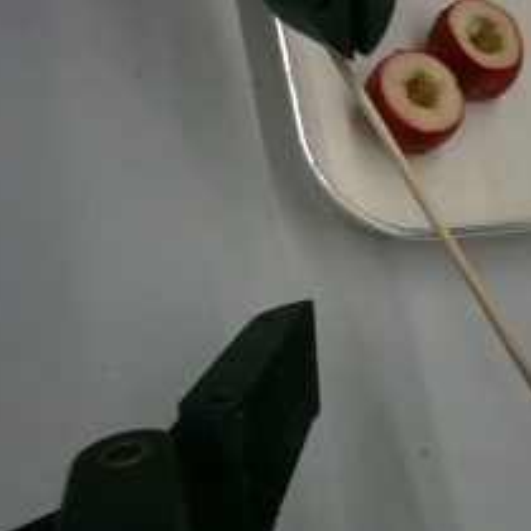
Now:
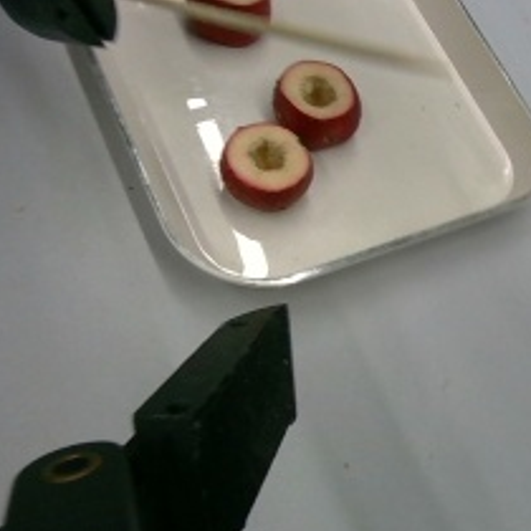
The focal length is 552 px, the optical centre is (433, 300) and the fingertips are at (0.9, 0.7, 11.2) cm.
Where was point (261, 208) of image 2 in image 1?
[399, 146]
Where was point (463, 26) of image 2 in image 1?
out of view
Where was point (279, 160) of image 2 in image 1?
[429, 98]
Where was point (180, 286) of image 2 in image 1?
[291, 209]
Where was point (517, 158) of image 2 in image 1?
out of view
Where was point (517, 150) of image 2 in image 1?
out of view
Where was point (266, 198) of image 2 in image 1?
[410, 136]
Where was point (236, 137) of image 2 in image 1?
[392, 60]
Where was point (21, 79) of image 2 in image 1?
out of view
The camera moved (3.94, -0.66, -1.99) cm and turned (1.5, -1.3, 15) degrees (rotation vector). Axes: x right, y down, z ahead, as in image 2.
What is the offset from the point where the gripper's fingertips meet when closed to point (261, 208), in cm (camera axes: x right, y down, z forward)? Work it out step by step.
Same point in image 1: (399, 146)
Lens distortion: small
With the camera's turn undone = (399, 146) rotated by (-1.5, 1.3, -15) degrees = (375, 174)
Shift in x = 375 - 261 = 114 px
Pixels from centre = 375 - 433 = -58 px
Depth = (focal length * move right - pixels from centre * move ahead) / shift = (552 * 3.94 - (-58) * (-1.99)) / 114 = (2174.88 - 115.42) / 114 = 2059.46 / 114 = 18.1 cm
Right of the camera = (x - centre x) * depth / focal length = (261 - 433) * 18.1 / 552 = -5.6 cm
Down from the camera = (y - centre y) * depth / focal length = (208 - 300) * 18.1 / 552 = -3.0 cm
From the fingertips = (right, down, depth) - fingertips = (-5.6, -3.0, 18.1) - (0.9, 0.7, 11.2) = (-6.5, -3.7, 6.9) cm
Would the fingertips close on that exact spot? no
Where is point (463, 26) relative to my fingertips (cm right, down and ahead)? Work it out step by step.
Same point in image 1: out of view, so can't triangulate
Depth by eye ≈ 24.2 cm
Right of the camera = (x - centre x) * depth / focal length = (463 - 433) * 24.2 / 552 = 1.3 cm
Down from the camera = (y - centre y) * depth / focal length = (26 - 300) * 24.2 / 552 = -12.0 cm
From the fingertips = (right, down, depth) - fingertips = (1.3, -12.0, 24.2) - (0.9, 0.7, 11.2) = (0.4, -12.7, 13.0) cm
Would the fingertips close on that exact spot? no
